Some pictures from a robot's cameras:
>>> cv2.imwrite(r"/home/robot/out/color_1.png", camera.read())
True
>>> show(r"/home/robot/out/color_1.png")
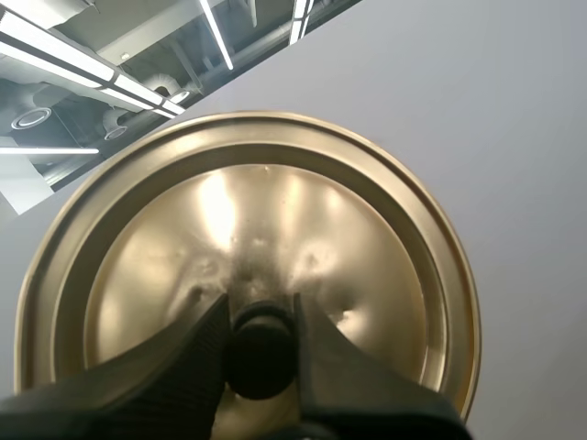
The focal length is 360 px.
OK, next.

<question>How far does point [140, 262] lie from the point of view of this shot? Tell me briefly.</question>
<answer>Approximately 13.6 centimetres.</answer>
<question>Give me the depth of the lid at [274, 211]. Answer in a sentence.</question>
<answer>The depth is 14.1 centimetres.</answer>
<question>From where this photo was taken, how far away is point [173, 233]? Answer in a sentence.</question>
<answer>Point [173, 233] sits about 13.8 centimetres away.</answer>
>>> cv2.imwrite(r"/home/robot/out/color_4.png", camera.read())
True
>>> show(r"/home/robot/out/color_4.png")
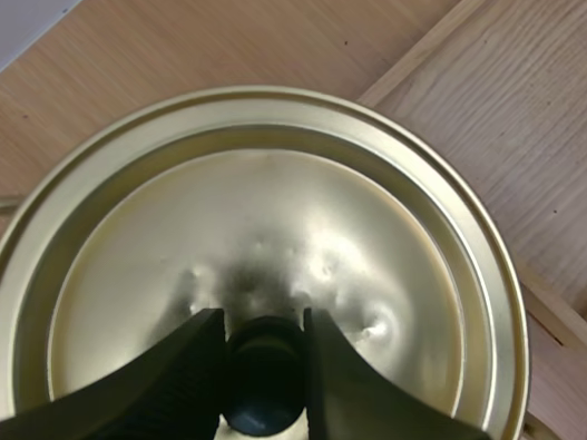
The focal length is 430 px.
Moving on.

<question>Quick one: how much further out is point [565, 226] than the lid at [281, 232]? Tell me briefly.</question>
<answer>Around 6.8 centimetres deeper.</answer>
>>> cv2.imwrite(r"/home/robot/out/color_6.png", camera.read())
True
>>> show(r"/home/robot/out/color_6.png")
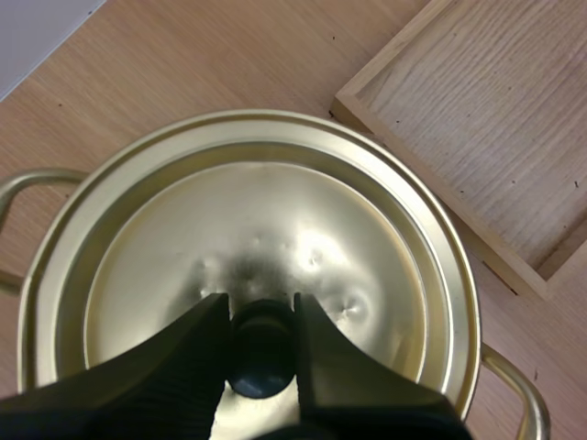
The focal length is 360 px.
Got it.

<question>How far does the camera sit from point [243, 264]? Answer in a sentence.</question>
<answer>The camera is 14.1 centimetres from point [243, 264].</answer>
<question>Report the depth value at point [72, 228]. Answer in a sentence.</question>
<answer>The camera is 12.9 centimetres from point [72, 228].</answer>
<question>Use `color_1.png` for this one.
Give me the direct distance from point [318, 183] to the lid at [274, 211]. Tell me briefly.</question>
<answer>Estimated: 2.1 centimetres.</answer>
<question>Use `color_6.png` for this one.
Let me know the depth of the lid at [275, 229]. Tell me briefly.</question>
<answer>14.3 centimetres or so.</answer>
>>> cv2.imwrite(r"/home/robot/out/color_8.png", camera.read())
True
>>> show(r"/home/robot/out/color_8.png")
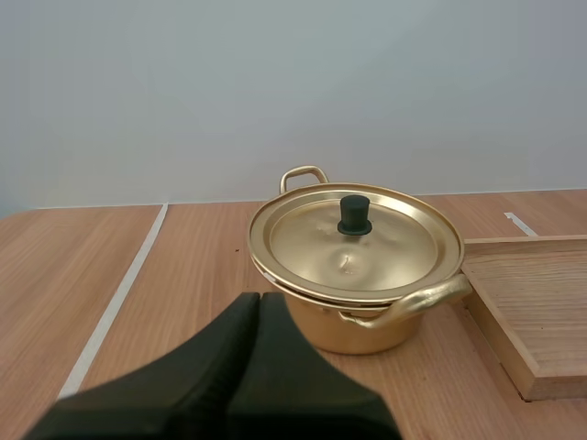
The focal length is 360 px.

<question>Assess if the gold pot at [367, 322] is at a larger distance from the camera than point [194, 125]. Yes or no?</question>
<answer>no</answer>
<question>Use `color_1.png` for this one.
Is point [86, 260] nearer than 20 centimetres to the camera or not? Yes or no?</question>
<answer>yes</answer>
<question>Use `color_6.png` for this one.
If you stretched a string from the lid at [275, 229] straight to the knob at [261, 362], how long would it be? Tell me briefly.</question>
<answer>Straight line: 5.0 centimetres.</answer>
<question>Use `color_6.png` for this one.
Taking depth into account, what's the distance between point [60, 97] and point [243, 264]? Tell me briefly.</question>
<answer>Close to 17.3 centimetres.</answer>
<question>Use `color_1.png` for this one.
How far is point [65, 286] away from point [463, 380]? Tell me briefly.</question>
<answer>Close to 15.2 centimetres.</answer>
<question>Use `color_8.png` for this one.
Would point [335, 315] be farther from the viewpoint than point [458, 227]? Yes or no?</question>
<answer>no</answer>
